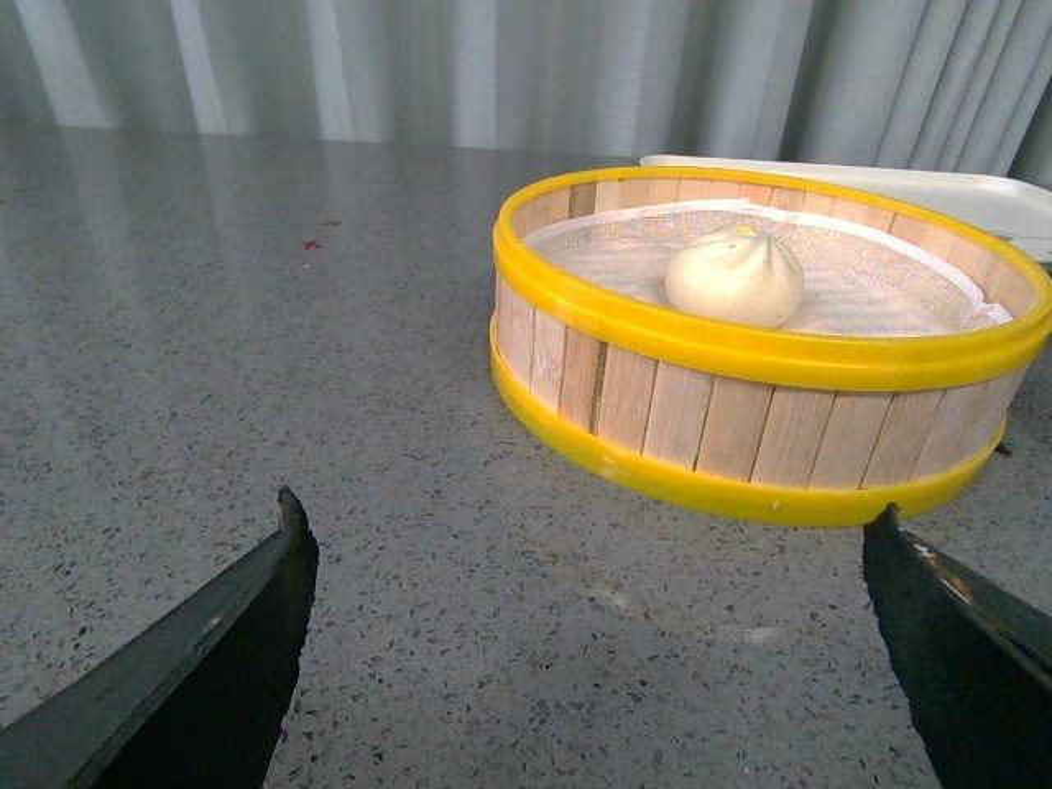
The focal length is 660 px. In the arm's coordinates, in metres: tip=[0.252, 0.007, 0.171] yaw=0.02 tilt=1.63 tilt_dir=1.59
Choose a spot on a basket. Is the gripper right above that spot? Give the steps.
Basket: pixel (756, 413)
Spot straight below the gripper: below the image
Error right in the image: about 0.063 m
Error up in the image: about 0.094 m
Image right, in the arm's axes = (cos(yaw), sin(yaw)) = (cos(0.02), sin(0.02)) = (1.000, 0.020)
Image up, in the arm's axes = (-sin(yaw), cos(yaw)) = (-0.020, 1.000)
Move = error right * image right + error up * image up = 0.063 * (1.000, 0.020) + 0.094 * (-0.020, 1.000) = (0.061, 0.095) m
Target = tip + move = (0.252, 0.007) + (0.061, 0.095) = (0.313, 0.102) m
Length of the move = sqrt(0.061^2 + 0.095^2) = 0.113 m
Lined up (within 0.02 m)? 0.113 >= 0.02, so no
